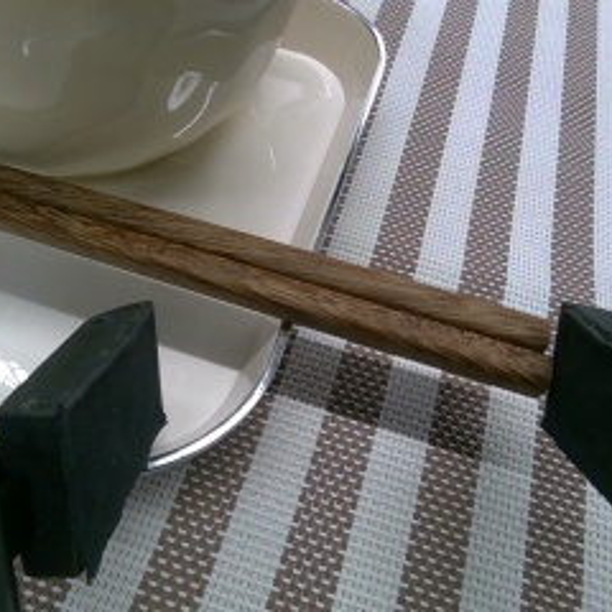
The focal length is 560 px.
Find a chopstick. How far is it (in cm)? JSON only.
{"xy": [457, 332], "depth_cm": 10.1}
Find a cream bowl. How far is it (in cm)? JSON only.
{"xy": [67, 87], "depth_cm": 9.4}
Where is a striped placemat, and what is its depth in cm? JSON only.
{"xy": [391, 495], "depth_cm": 11.0}
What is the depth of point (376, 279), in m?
0.10
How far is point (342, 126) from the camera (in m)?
0.16
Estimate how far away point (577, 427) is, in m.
0.08
